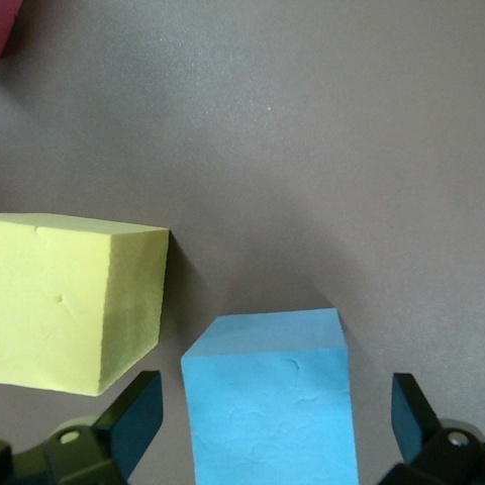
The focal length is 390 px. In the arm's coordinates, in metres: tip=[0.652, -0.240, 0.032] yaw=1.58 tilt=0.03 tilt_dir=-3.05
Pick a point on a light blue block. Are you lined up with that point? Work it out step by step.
Light blue block: pixel (268, 376)
Spot straight below the gripper: (276, 394)
Error right in the image ≈ -0.001 m
Error up in the image ≈ 0.017 m
Image right, in the arm's axes = (cos(yaw), sin(yaw)) = (cos(1.58), sin(1.58)) = (-0.009, 1.000)
Image up, in the arm's axes = (-sin(yaw), cos(yaw)) = (-1.000, -0.009)
Move = error right * image right + error up * image up = -0.001 * (-0.009, 1.000) + 0.017 * (-1.000, -0.009) = (-0.017, -0.001) m
New position = tip + move = (0.652, -0.240) + (-0.017, -0.001) = (0.635, -0.241) m
Length of the move = sqrt((-0.017)^2 + (-0.001)^2) = 0.017 m
Lined up (within 0.02 m)? 0.017 < 0.02, so yes
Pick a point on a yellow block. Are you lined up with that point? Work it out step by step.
Yellow block: pixel (70, 287)
Spot straight below the gripper: (276, 394)
Error right in the image ≈ -0.072 m
Error up in the image ≈ 0.051 m
Image right, in the arm's axes = (cos(yaw), sin(yaw)) = (cos(1.58), sin(1.58)) = (-0.009, 1.000)
Image up, in the arm's axes = (-sin(yaw), cos(yaw)) = (-1.000, -0.009)
Move = error right * image right + error up * image up = -0.072 * (-0.009, 1.000) + 0.051 * (-1.000, -0.009) = (-0.050, -0.072) m
New position = tip + move = (0.652, -0.240) + (-0.050, -0.072) = (0.602, -0.312) m
Length of the move = sqrt((-0.050)^2 + (-0.072)^2) = 0.088 m
Lined up (within 0.02 m)? 0.088 >= 0.02, so no
